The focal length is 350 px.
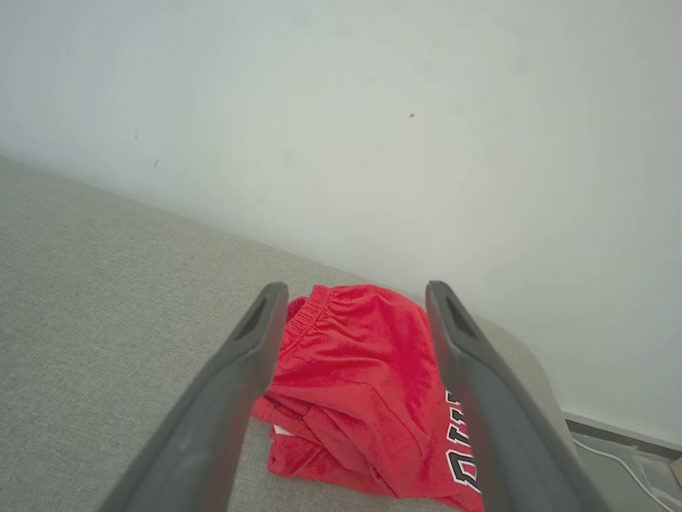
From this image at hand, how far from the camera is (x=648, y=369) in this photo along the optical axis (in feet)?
1.932

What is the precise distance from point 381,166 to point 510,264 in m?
0.261

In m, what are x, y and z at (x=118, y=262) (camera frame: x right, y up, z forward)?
(-0.237, -0.007, 0.390)

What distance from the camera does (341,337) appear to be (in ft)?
0.889

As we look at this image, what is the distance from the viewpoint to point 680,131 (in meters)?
0.416

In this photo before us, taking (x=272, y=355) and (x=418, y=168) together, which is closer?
(x=272, y=355)

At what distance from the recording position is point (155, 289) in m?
0.367

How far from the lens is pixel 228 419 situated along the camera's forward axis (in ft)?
0.231

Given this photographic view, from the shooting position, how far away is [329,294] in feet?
1.023

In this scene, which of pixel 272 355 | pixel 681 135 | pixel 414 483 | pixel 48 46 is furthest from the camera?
pixel 48 46

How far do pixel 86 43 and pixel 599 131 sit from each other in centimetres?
71.4

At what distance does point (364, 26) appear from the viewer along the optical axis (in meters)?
0.450

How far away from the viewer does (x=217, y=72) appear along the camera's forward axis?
512 millimetres

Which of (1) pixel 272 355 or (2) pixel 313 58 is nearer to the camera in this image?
(1) pixel 272 355

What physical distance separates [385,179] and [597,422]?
70.6 centimetres

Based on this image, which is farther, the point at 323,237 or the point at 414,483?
the point at 323,237

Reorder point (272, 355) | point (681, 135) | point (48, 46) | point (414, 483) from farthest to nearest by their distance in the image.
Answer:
1. point (48, 46)
2. point (681, 135)
3. point (414, 483)
4. point (272, 355)

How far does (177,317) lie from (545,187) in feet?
1.628

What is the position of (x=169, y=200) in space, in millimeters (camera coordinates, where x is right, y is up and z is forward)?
(-289, 93, 621)

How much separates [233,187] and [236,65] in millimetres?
174

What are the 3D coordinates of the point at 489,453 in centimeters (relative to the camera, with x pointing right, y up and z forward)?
(2.9, -3.8, 6.2)

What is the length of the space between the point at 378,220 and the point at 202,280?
284mm

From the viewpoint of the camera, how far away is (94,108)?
0.571 metres
